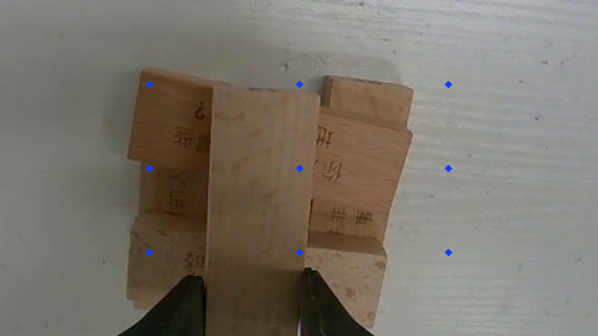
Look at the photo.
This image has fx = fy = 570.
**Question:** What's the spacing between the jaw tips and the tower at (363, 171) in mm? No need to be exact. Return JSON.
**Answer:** {"answer_mm": 43}

